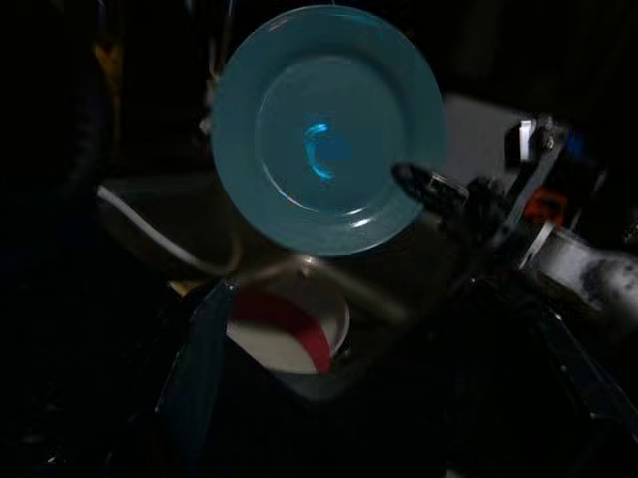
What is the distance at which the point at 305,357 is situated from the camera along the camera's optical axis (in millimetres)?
538

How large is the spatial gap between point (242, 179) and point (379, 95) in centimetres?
14.1

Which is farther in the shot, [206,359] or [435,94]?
[435,94]

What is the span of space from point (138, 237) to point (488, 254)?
1.311 ft

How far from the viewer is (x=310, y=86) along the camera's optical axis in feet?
1.146

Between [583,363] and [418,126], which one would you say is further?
[418,126]

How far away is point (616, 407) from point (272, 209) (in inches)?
12.04

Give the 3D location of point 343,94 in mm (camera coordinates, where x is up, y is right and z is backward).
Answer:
(125, 16, -354)

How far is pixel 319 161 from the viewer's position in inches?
14.24

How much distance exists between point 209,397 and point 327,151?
298 millimetres

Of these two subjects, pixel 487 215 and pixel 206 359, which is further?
pixel 487 215

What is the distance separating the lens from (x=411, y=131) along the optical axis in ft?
1.197

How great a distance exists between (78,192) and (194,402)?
27.5 centimetres

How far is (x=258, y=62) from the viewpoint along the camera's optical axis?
0.332 m

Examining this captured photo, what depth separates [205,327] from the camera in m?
0.087

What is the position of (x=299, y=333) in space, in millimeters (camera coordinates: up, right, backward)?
(-136, -36, -570)

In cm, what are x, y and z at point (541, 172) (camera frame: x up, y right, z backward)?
(5.2, 17.5, -32.6)

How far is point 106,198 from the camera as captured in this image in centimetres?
46.1

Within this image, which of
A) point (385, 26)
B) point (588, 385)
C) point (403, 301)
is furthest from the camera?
point (403, 301)

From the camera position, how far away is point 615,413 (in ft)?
0.204

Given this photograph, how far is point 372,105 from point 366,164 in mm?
53

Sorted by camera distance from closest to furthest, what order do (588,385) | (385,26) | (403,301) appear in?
(588,385), (385,26), (403,301)

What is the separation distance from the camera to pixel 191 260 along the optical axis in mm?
504
